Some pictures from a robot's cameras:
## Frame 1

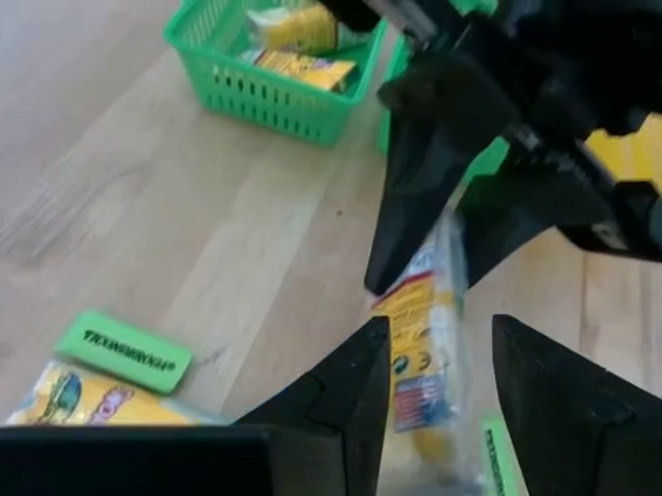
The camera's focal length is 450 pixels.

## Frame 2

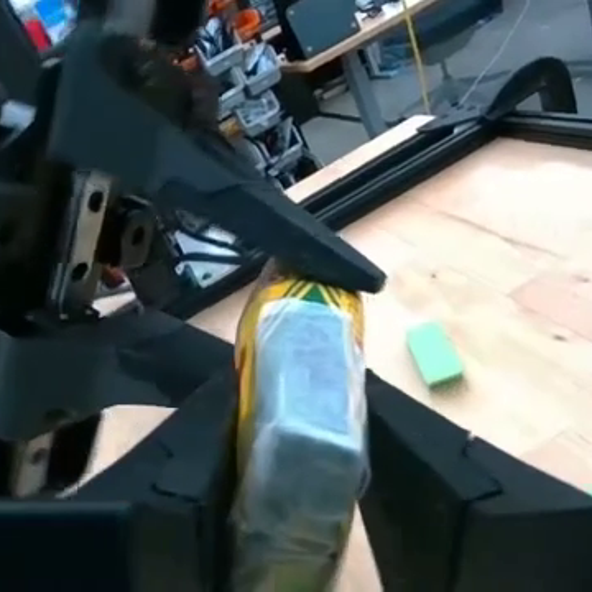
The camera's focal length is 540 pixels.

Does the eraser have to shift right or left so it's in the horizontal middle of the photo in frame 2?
left
